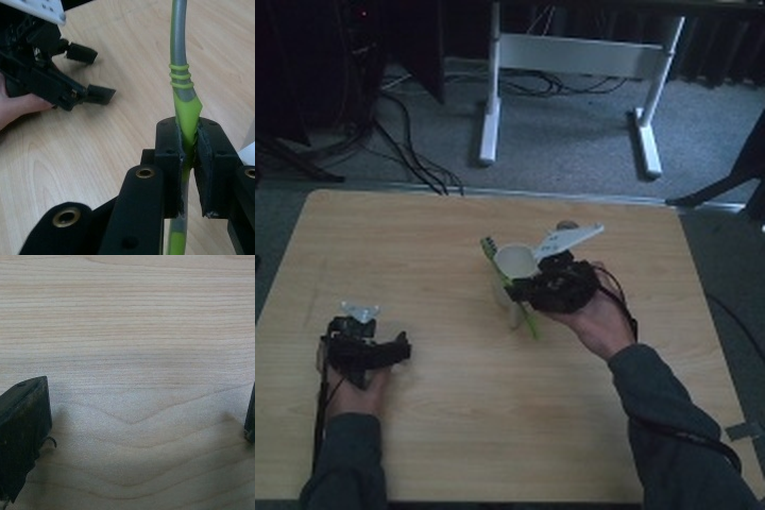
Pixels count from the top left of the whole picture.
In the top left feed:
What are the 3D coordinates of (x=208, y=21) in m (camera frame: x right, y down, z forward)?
(0.139, -0.182, 0.378)

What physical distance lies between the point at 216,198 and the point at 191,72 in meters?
0.279

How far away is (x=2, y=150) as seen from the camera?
0.315m

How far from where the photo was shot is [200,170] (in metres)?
0.087

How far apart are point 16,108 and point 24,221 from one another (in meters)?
0.125

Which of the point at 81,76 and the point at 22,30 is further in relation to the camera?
the point at 81,76

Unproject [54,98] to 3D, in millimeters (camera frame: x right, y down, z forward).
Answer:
(-78, -32, 267)

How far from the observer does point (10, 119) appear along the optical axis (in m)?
0.295

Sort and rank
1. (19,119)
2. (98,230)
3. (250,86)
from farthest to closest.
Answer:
1. (19,119)
2. (250,86)
3. (98,230)

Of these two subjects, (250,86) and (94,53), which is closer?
(250,86)

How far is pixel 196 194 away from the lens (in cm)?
23.4

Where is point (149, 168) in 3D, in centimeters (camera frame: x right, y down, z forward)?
(0.7, 1.3, 7.3)

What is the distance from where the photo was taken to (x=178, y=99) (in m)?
0.090

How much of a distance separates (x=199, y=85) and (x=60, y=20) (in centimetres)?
18.6

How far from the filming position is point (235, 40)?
34.5 cm

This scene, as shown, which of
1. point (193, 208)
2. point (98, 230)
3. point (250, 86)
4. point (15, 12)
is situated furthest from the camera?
point (250, 86)

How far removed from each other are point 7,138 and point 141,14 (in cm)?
30.1

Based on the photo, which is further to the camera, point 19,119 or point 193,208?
point 19,119

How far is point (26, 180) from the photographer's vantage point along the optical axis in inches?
11.24

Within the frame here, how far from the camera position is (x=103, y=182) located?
0.263 meters

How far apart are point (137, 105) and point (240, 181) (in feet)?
0.833

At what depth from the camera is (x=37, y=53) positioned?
0.270 m

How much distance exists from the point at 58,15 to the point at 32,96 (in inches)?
3.84
